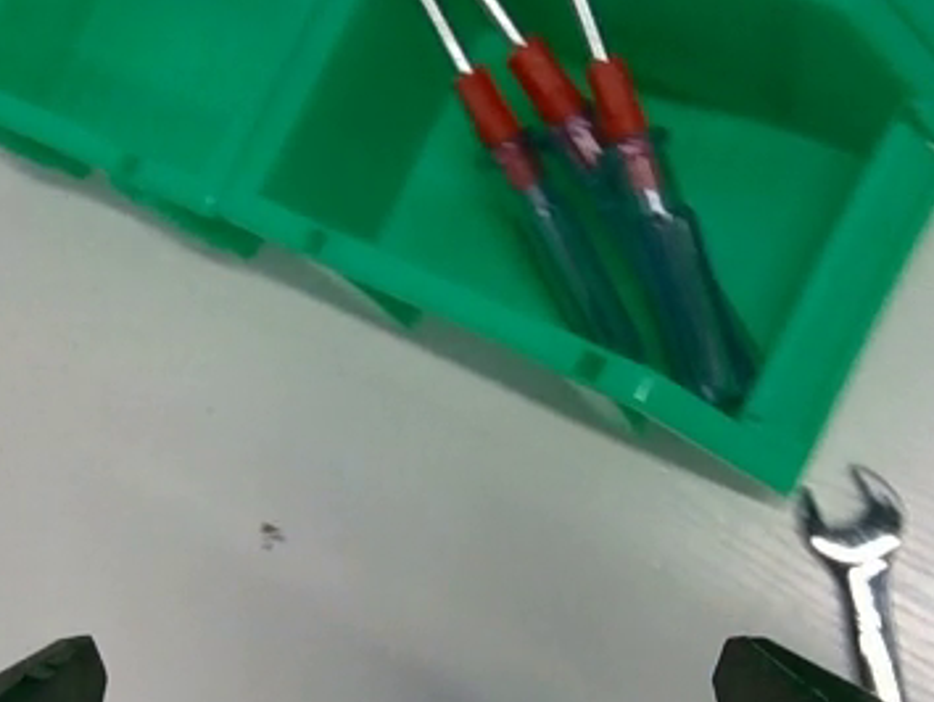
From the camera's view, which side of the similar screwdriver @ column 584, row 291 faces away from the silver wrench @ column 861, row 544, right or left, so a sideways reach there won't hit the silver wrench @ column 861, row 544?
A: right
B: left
B
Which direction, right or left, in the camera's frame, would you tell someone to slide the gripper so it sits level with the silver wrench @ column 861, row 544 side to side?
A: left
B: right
B
